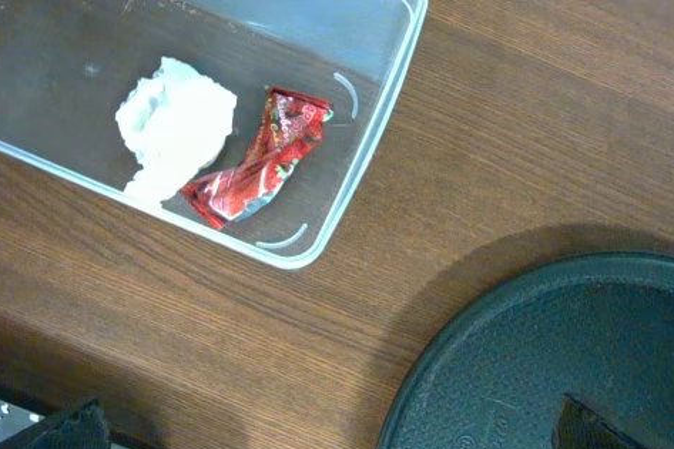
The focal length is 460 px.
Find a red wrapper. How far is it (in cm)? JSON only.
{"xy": [227, 194], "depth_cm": 29.7}
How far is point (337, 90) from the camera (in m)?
0.350
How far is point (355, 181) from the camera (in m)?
0.338
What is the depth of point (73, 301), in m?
0.314
